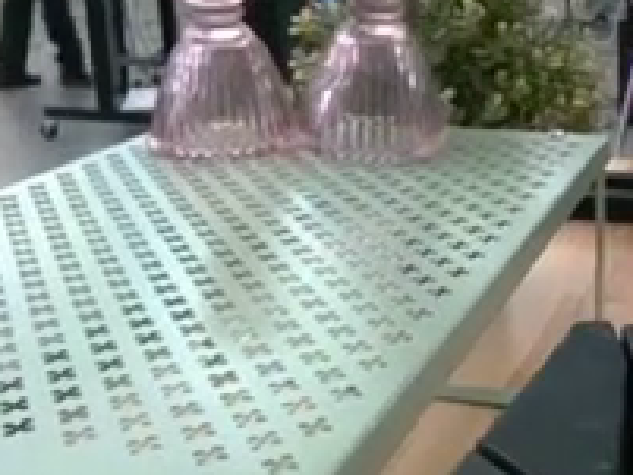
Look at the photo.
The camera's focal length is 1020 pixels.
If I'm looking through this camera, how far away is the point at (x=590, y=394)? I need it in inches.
3.3in

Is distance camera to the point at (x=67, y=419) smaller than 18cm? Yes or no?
no

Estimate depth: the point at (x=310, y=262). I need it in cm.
33.4cm

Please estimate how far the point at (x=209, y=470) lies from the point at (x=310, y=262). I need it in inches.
4.8in

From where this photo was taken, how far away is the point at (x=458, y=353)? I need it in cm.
28.2cm

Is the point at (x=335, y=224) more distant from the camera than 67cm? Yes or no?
no

